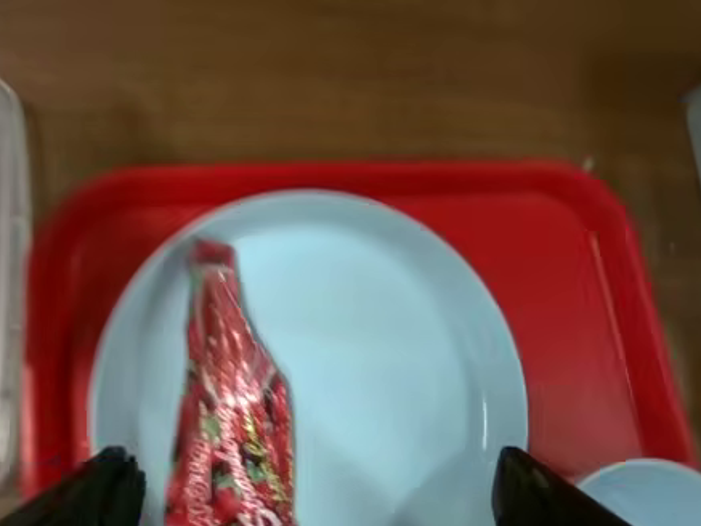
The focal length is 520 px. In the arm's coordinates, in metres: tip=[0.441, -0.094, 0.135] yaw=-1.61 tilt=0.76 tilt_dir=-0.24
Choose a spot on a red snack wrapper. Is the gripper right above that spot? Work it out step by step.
Red snack wrapper: at (230, 520)
Spot straight below the gripper: (254, 457)
Error right in the image ≈ -0.009 m
Error up in the image ≈ -0.024 m
Image right, in the arm's axes = (cos(yaw), sin(yaw)) = (cos(-1.61), sin(-1.61)) = (-0.039, -0.999)
Image up, in the arm's axes = (-sin(yaw), cos(yaw)) = (0.999, -0.039)
Move = error right * image right + error up * image up = -0.009 * (-0.039, -0.999) + (-0.024) * (0.999, -0.039) = (-0.024, 0.010) m
Goal = tip + move = (0.441, -0.094) + (-0.024, 0.010) = (0.417, -0.084) m
Length of the move = sqrt((-0.024)^2 + 0.010^2) = 0.026 m
Lined up (within 0.02 m)? 0.026 >= 0.02, so no
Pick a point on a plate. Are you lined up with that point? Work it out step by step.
Plate: at (372, 310)
Spot straight below the gripper: (254, 457)
Error right in the image ≈ 0.053 m
Error up in the image ≈ 0.067 m
Image right, in the arm's axes = (cos(yaw), sin(yaw)) = (cos(-1.61), sin(-1.61)) = (-0.039, -0.999)
Image up, in the arm's axes = (-sin(yaw), cos(yaw)) = (0.999, -0.039)
Move = error right * image right + error up * image up = 0.053 * (-0.039, -0.999) + 0.067 * (0.999, -0.039) = (0.065, -0.056) m
Goal = tip + move = (0.441, -0.094) + (0.065, -0.056) = (0.506, -0.150) m
Length of the move = sqrt(0.065^2 + (-0.056)^2) = 0.086 m
Lined up (within 0.02 m)? 0.086 >= 0.02, so no
